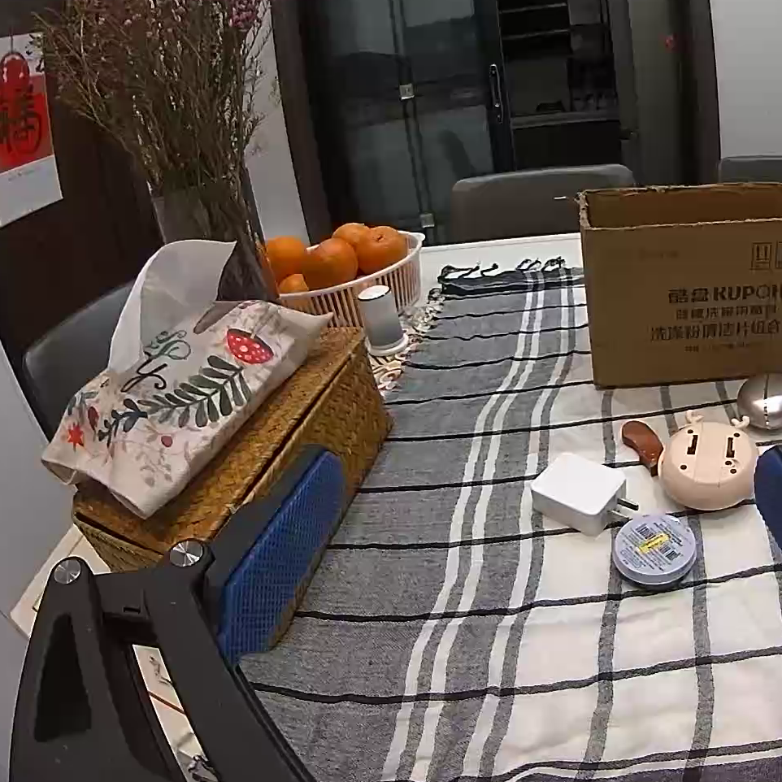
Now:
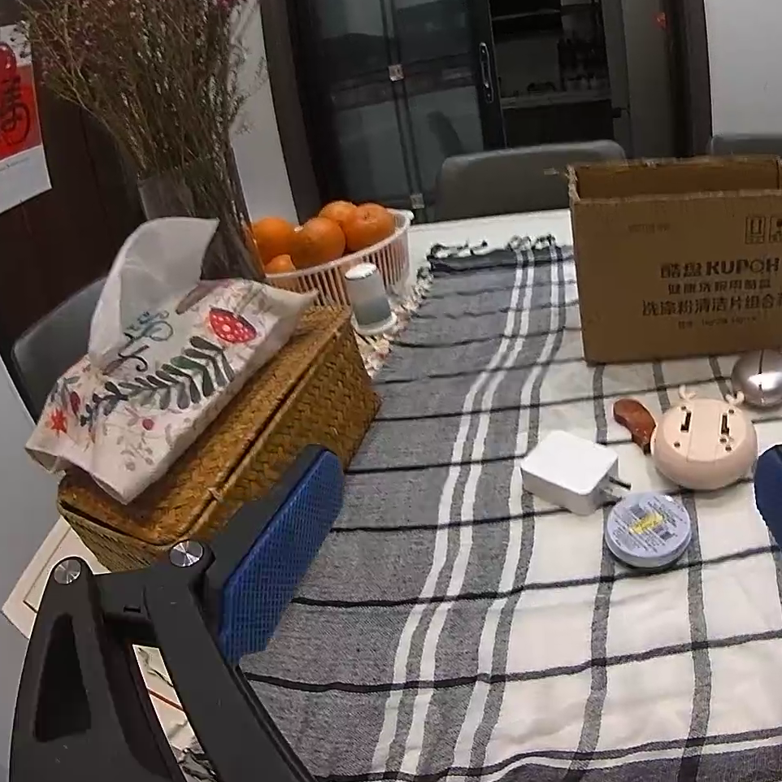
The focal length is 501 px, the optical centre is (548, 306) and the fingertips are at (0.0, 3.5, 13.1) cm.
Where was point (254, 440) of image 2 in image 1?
[272, 458]
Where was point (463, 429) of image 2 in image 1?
[475, 450]
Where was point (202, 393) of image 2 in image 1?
[220, 411]
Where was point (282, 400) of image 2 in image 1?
[298, 420]
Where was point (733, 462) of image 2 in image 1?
[738, 484]
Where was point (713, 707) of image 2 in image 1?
[715, 720]
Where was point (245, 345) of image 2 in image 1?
[262, 365]
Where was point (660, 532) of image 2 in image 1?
[666, 552]
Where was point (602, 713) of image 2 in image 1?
[608, 725]
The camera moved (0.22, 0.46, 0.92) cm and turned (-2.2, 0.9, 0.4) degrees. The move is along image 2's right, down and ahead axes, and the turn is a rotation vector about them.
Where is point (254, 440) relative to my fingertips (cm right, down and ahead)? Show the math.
In image 1: (272, 458)
Lens distortion: too large to triangulate
Estimated depth ≈ 25.0 cm
Right of the camera ≈ -17.3 cm
Down from the camera ≈ 7.9 cm
From the fingertips = (right, down, depth) - fingertips = (-17.3, 7.9, 25.0) - (0.0, 3.5, 13.1) = (-17.3, 4.4, 11.9) cm
Would closing now pinch that exact spot? no
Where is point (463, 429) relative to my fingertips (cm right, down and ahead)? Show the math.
In image 1: (475, 450)
Lens distortion: small
With the camera's turn undone = (475, 450) rotated by (2.2, -0.9, -0.4) degrees = (469, 430)
Disparity in x = 469 - 463 = 6 px, too small to triangulate
Estimated depth ≈ 38.3 cm
Right of the camera ≈ -6.7 cm
Down from the camera ≈ 9.7 cm
From the fingertips = (right, down, depth) - fingertips = (-6.7, 9.7, 38.3) - (0.0, 3.5, 13.1) = (-6.7, 6.2, 25.2) cm
Would closing now pinch that exact spot? no
